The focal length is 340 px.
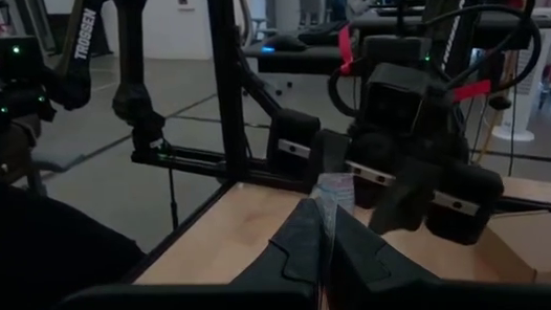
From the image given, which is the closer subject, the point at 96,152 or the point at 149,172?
the point at 149,172

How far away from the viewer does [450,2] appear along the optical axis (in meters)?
0.389

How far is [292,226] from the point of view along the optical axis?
0.269 feet

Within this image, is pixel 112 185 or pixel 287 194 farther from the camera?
pixel 112 185

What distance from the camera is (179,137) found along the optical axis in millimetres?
2858

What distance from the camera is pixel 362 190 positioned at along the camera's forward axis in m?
0.285

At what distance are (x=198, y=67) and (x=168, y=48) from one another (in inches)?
23.43

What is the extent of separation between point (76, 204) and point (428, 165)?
7.415 ft

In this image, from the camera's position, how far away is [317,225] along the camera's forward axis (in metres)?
0.083

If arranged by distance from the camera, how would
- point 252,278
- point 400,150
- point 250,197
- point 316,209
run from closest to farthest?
point 252,278
point 316,209
point 400,150
point 250,197

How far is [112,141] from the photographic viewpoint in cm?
290.0

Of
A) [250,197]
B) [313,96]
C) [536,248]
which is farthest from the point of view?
[313,96]

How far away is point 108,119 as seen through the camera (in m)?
3.442

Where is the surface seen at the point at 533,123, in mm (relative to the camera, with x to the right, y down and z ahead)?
(2214, -274, 2847)

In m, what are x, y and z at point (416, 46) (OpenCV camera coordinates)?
(0.129, -0.100, 0.309)

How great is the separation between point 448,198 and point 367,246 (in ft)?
0.727

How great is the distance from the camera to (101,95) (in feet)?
13.983

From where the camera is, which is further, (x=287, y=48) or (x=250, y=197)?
(x=287, y=48)

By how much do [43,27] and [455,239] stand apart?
20.338ft

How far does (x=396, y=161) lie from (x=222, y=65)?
41.3 cm

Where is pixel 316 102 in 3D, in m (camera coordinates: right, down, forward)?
(0.421, -0.536, 3.449)

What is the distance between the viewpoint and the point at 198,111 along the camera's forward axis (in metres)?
3.453

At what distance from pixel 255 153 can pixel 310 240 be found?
27.36 inches
